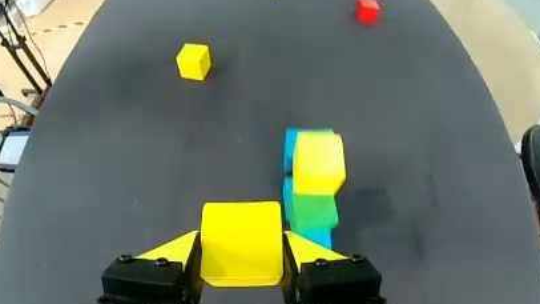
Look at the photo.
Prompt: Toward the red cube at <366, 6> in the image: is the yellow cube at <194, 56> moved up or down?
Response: up

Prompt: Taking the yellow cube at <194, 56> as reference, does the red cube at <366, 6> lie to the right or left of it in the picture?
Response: right

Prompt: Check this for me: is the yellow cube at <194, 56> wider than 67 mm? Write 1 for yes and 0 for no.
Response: 0

